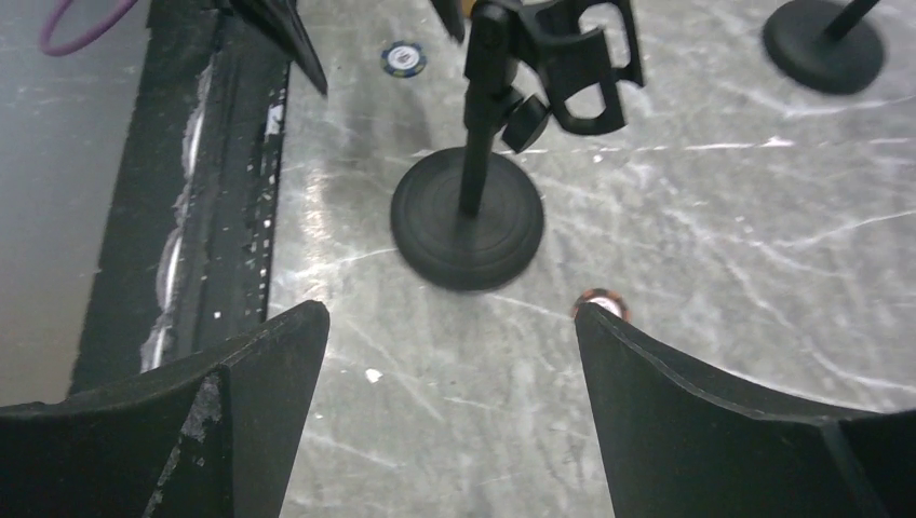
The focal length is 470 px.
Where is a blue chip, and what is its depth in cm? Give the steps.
Pixel: (403, 57)
Opposite edges: (380, 59), (426, 59)
Apparent span = 426 − 380 = 46 px
Physical span ≈ 4.0 cm
Distance from the camera = focal length × physical span ÷ apparent span = 470 × 4.0 ÷ 46 = 40.9 cm
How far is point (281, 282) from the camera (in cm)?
33.2
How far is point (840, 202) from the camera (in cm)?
38.1
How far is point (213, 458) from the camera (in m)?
0.085
